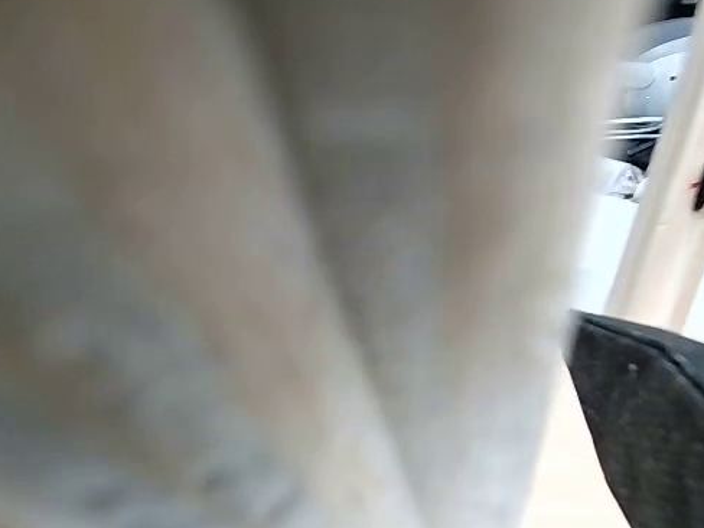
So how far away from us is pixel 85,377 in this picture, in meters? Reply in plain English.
Pixel 85,377 has a depth from the camera of 0.06 meters.

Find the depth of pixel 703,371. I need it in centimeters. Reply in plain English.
The distance between the lens and pixel 703,371 is 6 centimeters.

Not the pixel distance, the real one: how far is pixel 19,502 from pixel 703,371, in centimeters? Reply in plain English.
Pixel 19,502 and pixel 703,371 are 10 centimeters apart.

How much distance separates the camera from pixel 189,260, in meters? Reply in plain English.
Measured from the camera, pixel 189,260 is 0.06 meters away.

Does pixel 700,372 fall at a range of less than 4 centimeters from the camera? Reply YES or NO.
NO

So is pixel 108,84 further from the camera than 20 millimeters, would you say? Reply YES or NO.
YES

